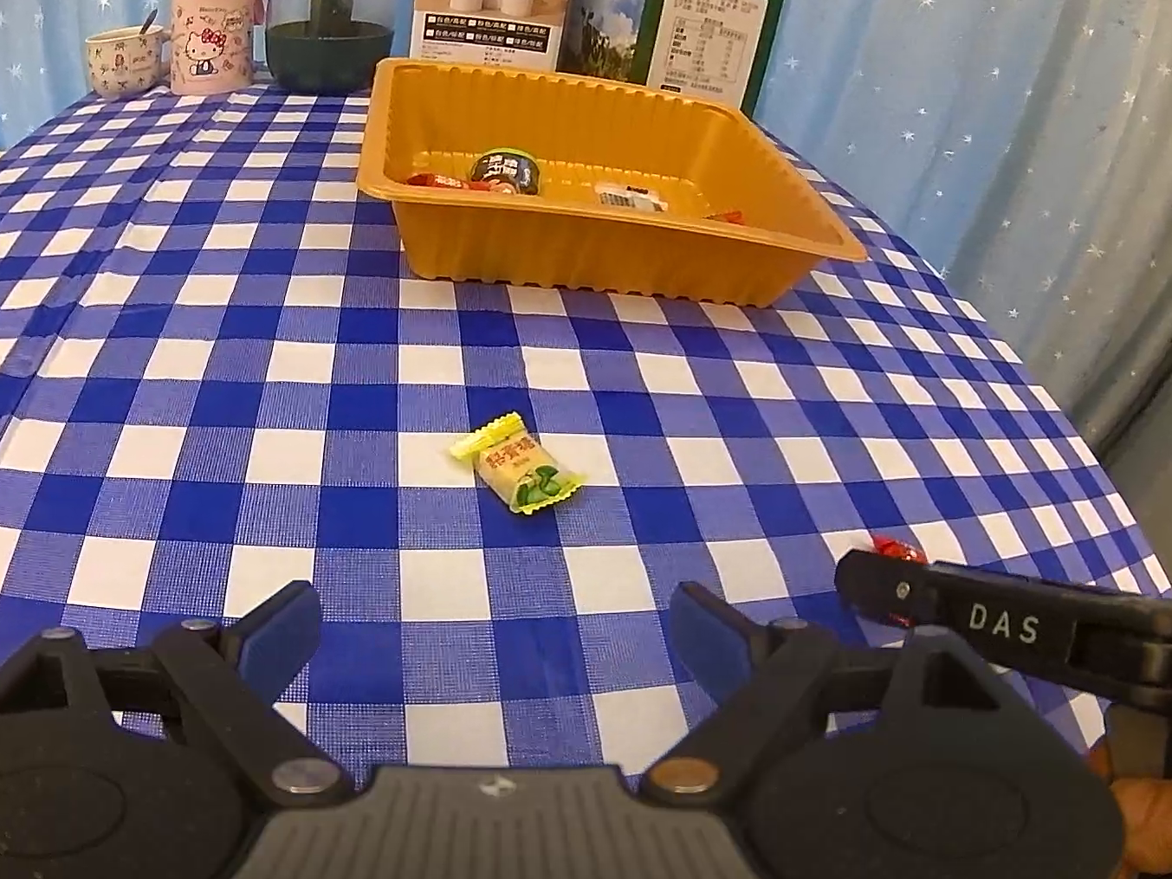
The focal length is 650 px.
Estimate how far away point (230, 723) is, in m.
0.067
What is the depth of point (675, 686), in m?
0.188
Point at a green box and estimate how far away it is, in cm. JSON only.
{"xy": [697, 27], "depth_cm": 42.8}
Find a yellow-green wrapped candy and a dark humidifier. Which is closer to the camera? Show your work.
Yellow-green wrapped candy: pixel (522, 463), depth: about 23.1 cm
Dark humidifier: pixel (333, 16), depth: about 51.1 cm
Depths: 23.1 < 51.1
Closer: yellow-green wrapped candy
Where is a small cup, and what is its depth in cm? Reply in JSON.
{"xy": [122, 63], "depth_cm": 49.0}
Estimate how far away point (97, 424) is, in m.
0.227
